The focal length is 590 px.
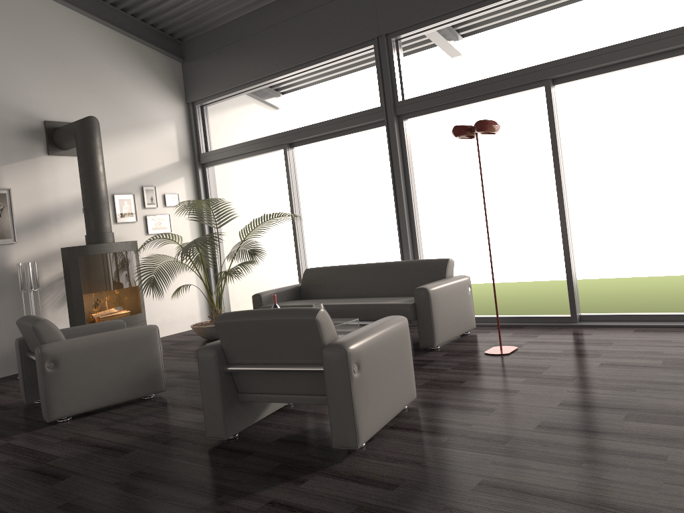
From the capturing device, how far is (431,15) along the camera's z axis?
19.2 feet

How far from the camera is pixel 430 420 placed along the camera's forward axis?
127 inches

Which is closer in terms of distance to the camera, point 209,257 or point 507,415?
point 507,415

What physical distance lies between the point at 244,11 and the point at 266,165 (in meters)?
2.59

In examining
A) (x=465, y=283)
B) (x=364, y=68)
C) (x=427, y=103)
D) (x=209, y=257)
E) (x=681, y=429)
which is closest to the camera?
(x=681, y=429)

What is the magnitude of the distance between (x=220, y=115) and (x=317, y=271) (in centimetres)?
340

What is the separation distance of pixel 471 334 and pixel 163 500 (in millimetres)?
3475

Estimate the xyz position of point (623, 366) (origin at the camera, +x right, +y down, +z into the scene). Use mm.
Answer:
(1820, 859, 3827)

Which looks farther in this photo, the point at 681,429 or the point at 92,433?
the point at 92,433

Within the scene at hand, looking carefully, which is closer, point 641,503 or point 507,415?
point 641,503

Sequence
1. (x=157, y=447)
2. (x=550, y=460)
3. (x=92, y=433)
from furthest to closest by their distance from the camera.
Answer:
(x=92, y=433) > (x=157, y=447) > (x=550, y=460)

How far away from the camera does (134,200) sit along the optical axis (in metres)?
7.38

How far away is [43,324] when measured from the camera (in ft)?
13.5

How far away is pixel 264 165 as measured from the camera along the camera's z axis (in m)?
9.30

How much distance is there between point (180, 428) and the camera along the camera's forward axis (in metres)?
3.59

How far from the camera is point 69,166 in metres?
6.77

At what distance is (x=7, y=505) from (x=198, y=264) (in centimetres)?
521

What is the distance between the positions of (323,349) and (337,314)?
98.8 inches

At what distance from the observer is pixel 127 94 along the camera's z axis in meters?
7.44

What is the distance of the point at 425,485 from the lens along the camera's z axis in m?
2.43

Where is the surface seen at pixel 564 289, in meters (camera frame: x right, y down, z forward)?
(2.87, 0.72, 7.63)

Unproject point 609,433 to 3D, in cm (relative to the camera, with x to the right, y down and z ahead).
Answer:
(124, 93, 275)

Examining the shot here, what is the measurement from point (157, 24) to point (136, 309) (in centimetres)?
373
